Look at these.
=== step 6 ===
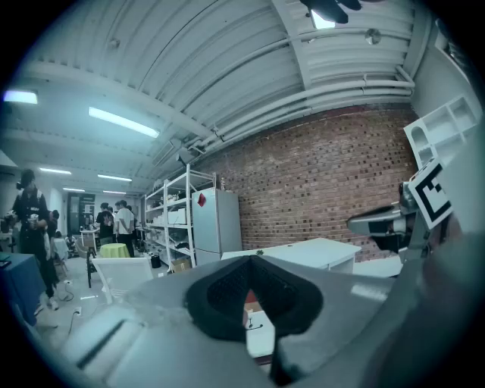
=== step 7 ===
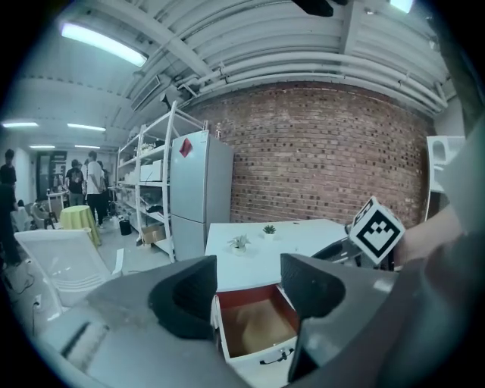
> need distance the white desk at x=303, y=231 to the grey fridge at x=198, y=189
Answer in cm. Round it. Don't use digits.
Ninety-one centimetres
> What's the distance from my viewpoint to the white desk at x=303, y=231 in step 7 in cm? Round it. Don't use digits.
Seventy-six centimetres
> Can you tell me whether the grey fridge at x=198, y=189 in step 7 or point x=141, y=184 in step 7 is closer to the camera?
The grey fridge at x=198, y=189 in step 7
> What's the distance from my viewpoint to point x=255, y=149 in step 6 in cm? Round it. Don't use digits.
One hundred seventy-seven centimetres
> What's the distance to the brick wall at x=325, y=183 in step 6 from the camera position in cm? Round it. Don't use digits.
One hundred twenty-three centimetres
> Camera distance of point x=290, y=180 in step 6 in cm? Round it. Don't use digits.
One hundred forty-six centimetres
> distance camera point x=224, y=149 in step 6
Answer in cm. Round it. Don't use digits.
Two hundred thirteen centimetres
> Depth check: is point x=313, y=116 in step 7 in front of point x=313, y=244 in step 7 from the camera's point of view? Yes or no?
No
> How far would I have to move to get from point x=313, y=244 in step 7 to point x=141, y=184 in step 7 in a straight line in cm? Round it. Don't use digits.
Two hundred thirteen centimetres
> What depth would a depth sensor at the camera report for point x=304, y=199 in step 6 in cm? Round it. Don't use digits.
One hundred thirty-five centimetres
